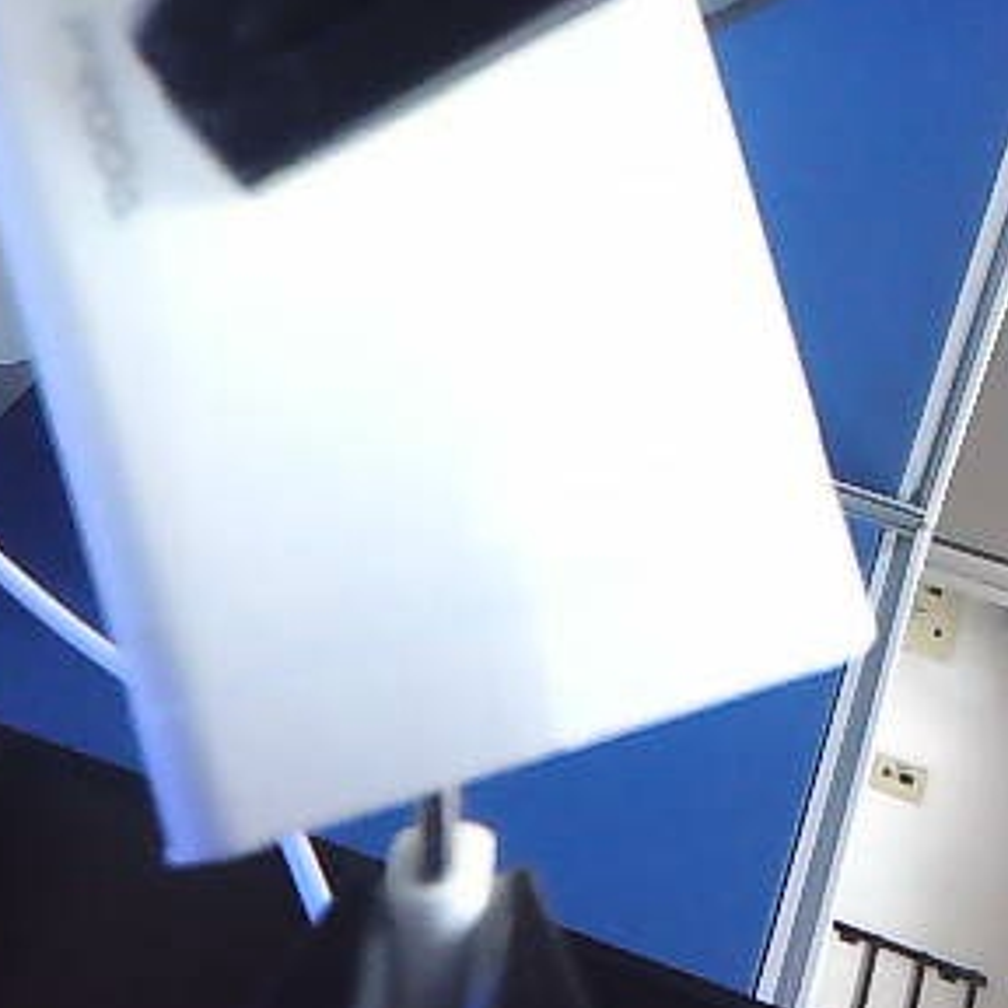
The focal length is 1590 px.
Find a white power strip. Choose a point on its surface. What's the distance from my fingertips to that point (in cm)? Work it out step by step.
Where the fingertips would meet: at (435, 891), depth ~ 9.6 cm
White power strip: at (435, 432), depth ~ 9.6 cm
Forward = object depth - fingertip depth = 9.6 - 9.6 = 0.0 cm
Right of the fingertips ~ 0.0 cm
Down from the fingertips ~ -2.7 cm
Distance = sqrt(forward**2 + right**2 + down**2) = sqrt(0.0**2 + 0.0**2 + (-2.7)**2) = 2.7 cm
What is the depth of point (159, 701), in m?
0.096
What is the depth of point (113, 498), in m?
0.094
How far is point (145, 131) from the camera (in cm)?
9.5
